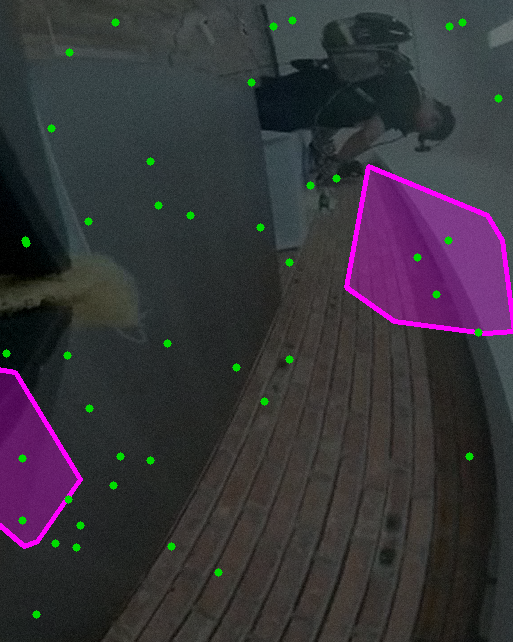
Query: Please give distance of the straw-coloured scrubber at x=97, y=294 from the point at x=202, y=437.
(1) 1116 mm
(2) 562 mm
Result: 2
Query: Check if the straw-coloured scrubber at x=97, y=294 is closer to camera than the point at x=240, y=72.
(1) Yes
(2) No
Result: 1
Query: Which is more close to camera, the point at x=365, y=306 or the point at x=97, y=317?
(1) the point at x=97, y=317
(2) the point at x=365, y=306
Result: 1
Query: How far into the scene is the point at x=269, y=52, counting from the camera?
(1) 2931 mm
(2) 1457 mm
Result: 1
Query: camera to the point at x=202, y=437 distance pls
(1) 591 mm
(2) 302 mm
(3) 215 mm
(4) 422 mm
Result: 1
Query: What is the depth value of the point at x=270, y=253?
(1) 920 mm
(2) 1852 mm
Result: 1
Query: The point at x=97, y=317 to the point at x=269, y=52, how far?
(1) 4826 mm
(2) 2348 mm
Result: 1
